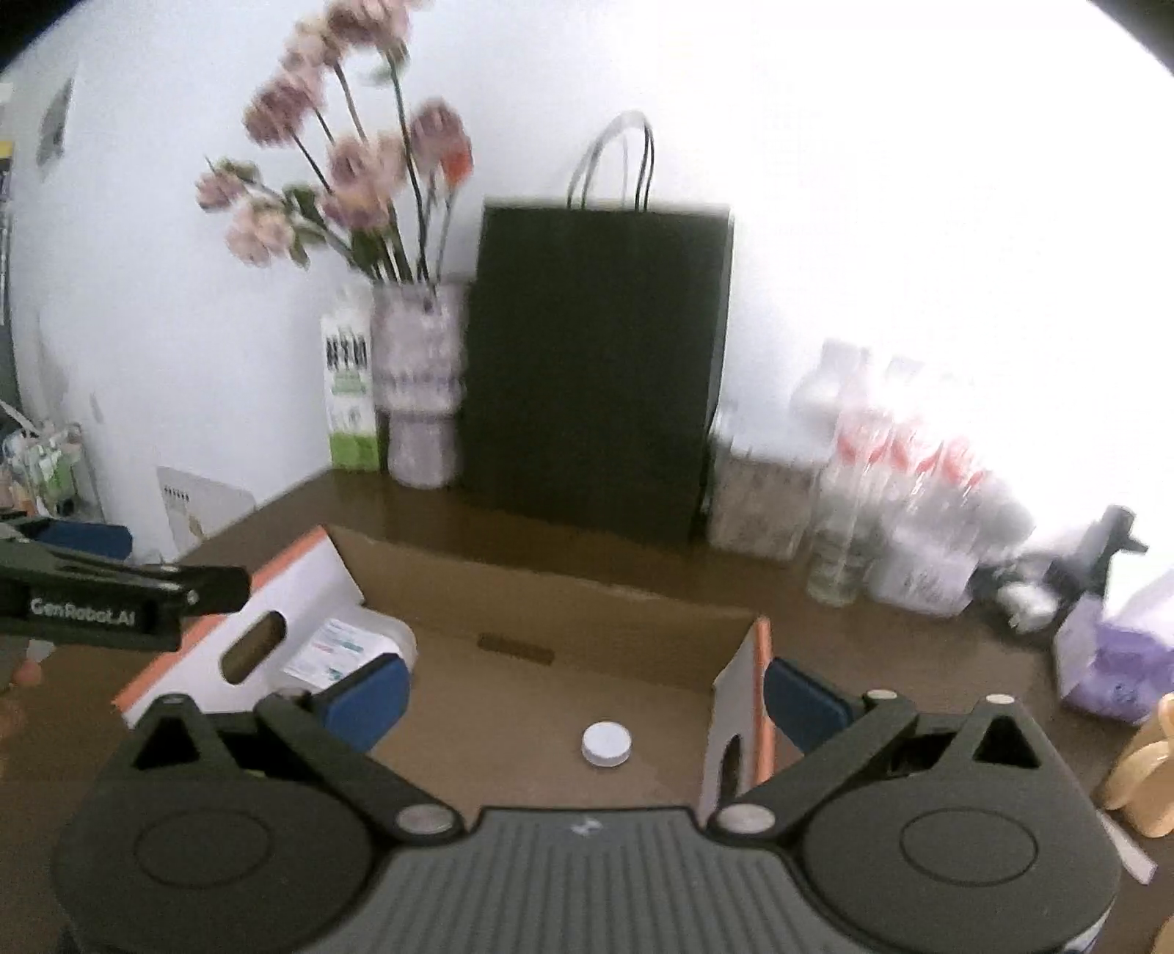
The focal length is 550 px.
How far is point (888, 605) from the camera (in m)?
0.47
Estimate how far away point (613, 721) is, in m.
0.34
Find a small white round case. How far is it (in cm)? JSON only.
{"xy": [607, 743], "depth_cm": 31.2}
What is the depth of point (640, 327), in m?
0.47
